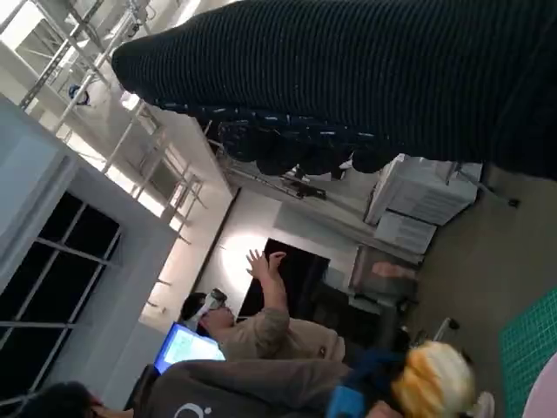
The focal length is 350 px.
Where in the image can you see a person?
(262, 326)

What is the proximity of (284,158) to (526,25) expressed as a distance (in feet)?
0.270

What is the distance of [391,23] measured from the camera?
7.3cm

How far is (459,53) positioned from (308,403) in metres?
0.787

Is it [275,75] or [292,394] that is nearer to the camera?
[275,75]

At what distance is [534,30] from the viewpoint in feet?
0.203

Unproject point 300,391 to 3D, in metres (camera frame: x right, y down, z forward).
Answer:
(0.048, 0.384, 0.729)

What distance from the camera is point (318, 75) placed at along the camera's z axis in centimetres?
7.9

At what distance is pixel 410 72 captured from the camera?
0.072 metres

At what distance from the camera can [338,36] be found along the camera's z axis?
77mm

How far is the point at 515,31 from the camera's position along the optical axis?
6.3 cm

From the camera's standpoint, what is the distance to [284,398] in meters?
0.721

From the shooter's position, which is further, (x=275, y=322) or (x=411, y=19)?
(x=275, y=322)

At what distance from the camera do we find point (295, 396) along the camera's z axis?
724 millimetres

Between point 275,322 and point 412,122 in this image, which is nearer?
point 412,122

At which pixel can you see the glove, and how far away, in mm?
(365, 77), 76 mm

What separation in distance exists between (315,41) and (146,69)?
4.6cm

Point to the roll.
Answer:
(436, 382)

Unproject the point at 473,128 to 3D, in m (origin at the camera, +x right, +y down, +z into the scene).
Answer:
(0.040, -0.016, 0.071)
